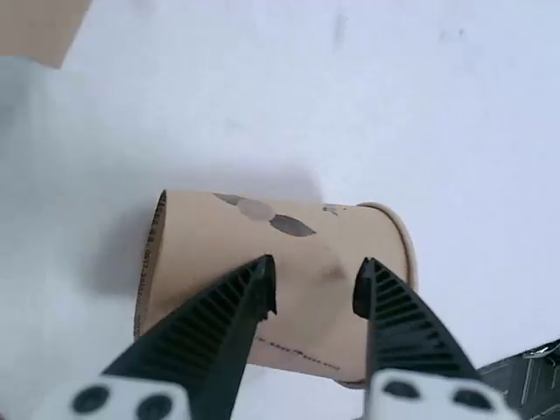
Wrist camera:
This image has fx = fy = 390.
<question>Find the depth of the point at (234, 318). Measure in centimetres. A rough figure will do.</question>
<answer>Roughly 10 cm</answer>
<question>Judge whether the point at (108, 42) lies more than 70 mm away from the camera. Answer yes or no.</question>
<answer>Yes</answer>
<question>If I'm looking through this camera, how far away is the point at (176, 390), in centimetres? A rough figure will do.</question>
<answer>Roughly 8 cm</answer>
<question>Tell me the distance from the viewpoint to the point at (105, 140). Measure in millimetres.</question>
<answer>Roughly 166 mm</answer>
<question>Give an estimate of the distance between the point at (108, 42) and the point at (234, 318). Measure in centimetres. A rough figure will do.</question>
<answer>Roughly 12 cm</answer>
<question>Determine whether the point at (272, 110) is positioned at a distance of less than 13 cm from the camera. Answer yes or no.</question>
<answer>No</answer>
